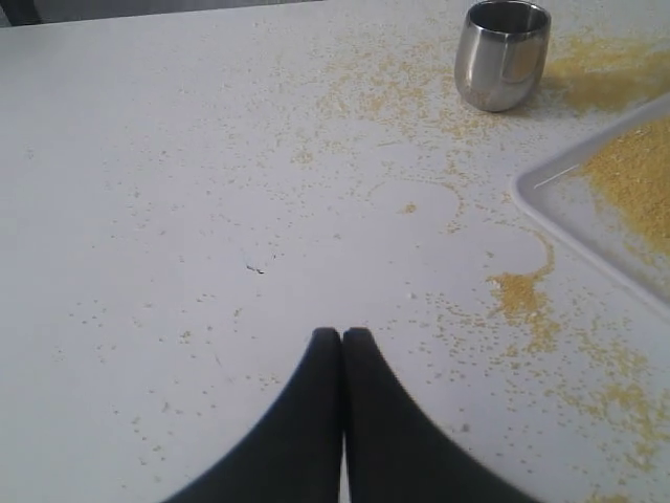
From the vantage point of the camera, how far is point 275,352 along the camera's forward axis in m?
0.298

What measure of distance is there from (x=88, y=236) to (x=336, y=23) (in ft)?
1.261

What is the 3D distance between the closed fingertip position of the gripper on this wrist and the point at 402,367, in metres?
0.177

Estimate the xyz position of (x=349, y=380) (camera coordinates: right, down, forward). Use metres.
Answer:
(0.003, 0.027, 0.091)

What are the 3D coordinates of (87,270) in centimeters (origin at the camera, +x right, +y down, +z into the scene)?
(-16.7, 2.9, 35.2)

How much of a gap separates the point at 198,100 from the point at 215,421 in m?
0.332

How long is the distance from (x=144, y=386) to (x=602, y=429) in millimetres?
239

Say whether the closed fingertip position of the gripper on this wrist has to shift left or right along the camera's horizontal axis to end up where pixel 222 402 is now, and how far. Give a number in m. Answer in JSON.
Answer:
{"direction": "left", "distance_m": 0.062}

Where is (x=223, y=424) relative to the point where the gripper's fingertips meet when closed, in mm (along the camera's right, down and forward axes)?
(-59, 70, 150)

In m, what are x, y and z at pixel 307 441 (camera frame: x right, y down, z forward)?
(-0.004, 0.030, 0.073)

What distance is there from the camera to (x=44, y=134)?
476 millimetres

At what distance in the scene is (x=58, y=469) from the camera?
0.848 feet

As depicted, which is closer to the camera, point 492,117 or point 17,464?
point 17,464

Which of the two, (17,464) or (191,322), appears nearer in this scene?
(17,464)

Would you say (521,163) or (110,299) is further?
(521,163)

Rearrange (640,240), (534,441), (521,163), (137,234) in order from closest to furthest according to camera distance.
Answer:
(534,441), (640,240), (137,234), (521,163)

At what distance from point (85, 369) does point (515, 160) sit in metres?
0.334

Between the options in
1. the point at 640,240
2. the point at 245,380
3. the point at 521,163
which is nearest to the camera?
the point at 245,380

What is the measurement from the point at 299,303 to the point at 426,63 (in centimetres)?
31.8

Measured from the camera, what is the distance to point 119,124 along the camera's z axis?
481 millimetres

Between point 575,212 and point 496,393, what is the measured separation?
0.156 meters

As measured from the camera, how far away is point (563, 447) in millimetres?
252

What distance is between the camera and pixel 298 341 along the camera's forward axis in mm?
302

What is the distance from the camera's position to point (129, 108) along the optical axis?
500 millimetres

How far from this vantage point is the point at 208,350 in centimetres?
30.1

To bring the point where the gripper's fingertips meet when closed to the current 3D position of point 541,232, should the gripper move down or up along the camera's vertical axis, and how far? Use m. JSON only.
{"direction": "up", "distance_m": 0.029}

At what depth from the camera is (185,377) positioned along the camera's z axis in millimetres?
290
